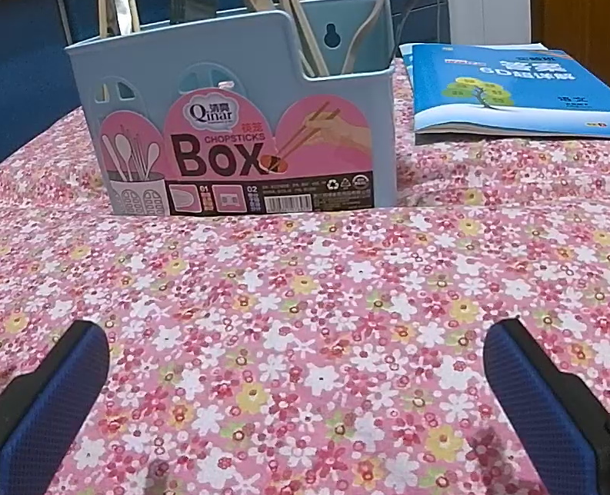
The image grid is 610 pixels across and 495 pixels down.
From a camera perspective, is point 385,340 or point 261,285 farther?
point 261,285

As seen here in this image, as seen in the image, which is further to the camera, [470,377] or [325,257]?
[325,257]

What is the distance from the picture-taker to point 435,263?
0.208 metres

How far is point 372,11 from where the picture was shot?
0.249 metres

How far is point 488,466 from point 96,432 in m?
0.134

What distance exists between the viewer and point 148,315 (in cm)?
20.3

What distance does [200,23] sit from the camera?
21.0cm

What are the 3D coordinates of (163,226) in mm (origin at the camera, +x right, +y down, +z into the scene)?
(-82, -11, 265)

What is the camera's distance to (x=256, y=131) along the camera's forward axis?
0.237m

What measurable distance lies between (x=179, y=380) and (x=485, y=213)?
0.167 metres

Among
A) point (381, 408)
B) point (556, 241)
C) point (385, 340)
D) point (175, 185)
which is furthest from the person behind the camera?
point (175, 185)

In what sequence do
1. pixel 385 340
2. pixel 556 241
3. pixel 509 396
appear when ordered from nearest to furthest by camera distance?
pixel 509 396
pixel 385 340
pixel 556 241

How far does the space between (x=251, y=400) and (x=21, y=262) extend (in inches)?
7.12

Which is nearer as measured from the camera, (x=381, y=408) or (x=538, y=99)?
(x=381, y=408)

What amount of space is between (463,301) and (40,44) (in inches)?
26.44

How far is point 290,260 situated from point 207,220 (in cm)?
6.7

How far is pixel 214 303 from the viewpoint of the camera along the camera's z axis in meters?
0.203

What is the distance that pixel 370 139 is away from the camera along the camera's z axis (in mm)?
240

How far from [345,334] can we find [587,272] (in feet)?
0.361

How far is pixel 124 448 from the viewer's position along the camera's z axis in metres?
0.148

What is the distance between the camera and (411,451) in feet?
0.446

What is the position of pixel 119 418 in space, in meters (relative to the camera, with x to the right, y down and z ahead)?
(-0.068, 0.065, 0.159)

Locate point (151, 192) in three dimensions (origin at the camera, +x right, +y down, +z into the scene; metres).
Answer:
(-0.094, -0.032, 0.277)
